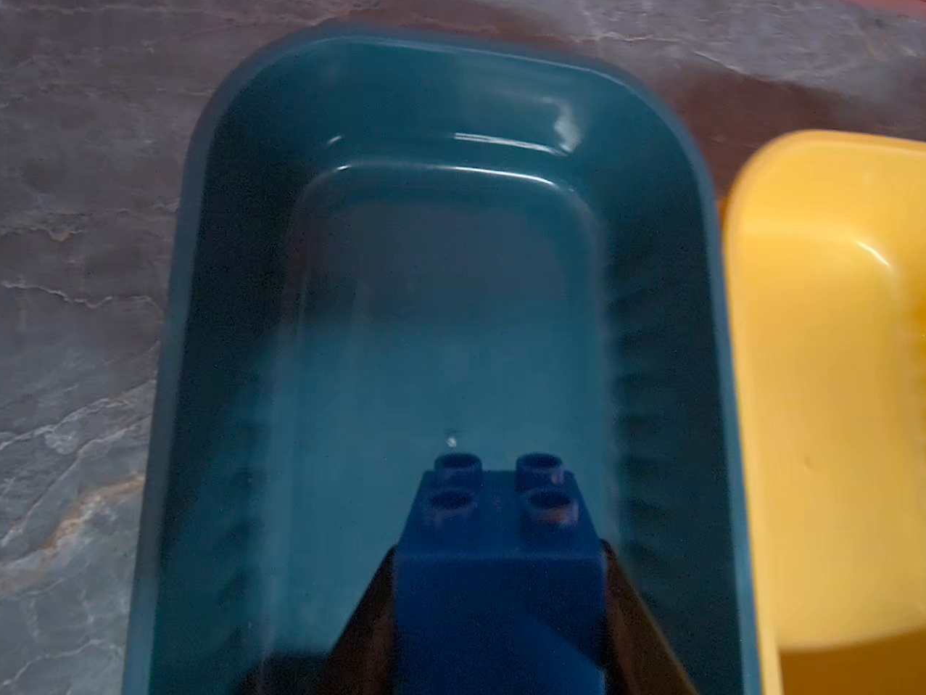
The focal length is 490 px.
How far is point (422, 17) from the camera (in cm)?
23.1
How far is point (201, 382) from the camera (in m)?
0.136
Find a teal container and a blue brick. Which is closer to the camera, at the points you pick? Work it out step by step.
Teal container: pixel (447, 274), depth ~ 20.6 cm
Blue brick: pixel (499, 553), depth ~ 7.1 cm
Depths: 7.1 < 20.6
Answer: blue brick
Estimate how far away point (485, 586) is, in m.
0.071
